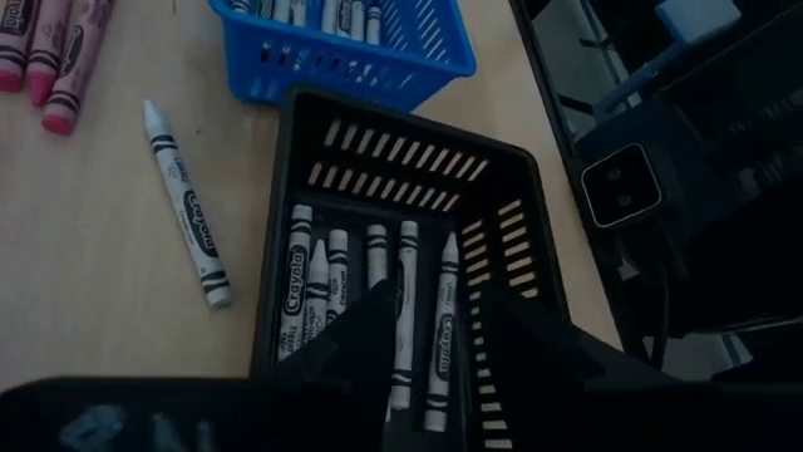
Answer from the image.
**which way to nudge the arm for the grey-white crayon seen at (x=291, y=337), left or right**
Left, as far as I can tell.

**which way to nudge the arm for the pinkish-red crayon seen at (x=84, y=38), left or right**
Left, as far as I can tell.

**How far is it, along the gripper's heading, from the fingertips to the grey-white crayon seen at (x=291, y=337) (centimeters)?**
About 3.2 cm.

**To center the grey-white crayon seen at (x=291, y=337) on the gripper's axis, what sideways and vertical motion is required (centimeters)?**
The gripper should go 5.2 cm left and 3.4 cm down.

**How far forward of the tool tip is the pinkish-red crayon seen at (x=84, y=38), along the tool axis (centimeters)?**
8.7 cm forward.

